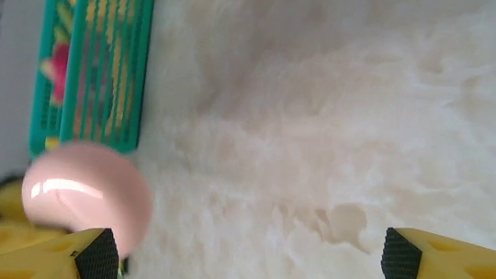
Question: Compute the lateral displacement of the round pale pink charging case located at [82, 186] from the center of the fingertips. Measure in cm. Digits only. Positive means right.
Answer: -5.8

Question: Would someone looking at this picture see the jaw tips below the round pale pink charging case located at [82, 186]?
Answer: yes

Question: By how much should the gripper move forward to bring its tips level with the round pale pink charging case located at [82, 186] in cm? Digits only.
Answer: 3.2

